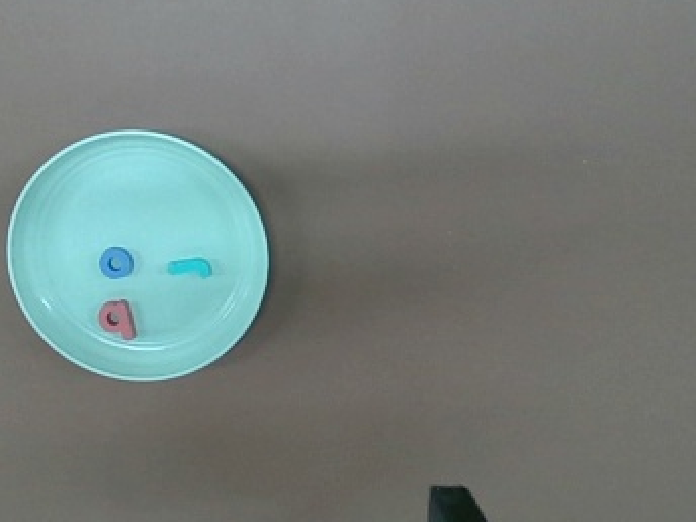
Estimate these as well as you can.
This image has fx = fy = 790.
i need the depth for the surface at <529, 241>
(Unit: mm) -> 628 millimeters
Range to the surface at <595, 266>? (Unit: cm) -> 63.8 centimeters
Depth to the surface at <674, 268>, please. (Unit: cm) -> 64.4 centimeters
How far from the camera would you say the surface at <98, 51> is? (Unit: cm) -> 55.5 centimeters
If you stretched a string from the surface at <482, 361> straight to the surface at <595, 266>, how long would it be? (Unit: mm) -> 115 millimeters
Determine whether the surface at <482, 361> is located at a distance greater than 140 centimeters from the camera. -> no
